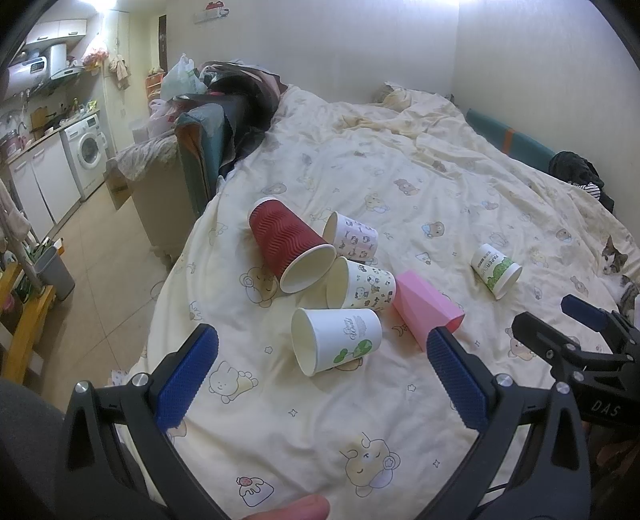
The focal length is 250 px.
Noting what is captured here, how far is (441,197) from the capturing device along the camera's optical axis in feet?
1.784

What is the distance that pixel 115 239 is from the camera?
45.51 inches

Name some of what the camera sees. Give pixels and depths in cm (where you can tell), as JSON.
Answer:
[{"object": "cat", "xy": [614, 260]}, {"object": "green globe", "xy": [363, 347], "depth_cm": 23.7}]

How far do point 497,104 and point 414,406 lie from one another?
170.8cm

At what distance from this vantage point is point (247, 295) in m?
0.309

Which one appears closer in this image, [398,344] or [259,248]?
[398,344]

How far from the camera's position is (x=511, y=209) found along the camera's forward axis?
54.8 cm

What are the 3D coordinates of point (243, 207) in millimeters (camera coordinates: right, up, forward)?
(-137, 87, 414)

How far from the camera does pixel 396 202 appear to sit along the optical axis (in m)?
0.523

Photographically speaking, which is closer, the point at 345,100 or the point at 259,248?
the point at 259,248

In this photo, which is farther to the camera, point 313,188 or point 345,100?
point 345,100

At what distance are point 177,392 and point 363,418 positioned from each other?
0.194 metres

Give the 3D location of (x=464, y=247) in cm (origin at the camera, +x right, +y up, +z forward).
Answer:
(27.5, 1.9, 41.8)

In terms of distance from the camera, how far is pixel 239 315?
0.284 metres

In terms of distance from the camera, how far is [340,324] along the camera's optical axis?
23.0cm

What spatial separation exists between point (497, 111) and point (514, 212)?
42.67 inches

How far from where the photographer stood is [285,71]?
124.6cm

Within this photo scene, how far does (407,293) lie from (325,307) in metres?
0.108
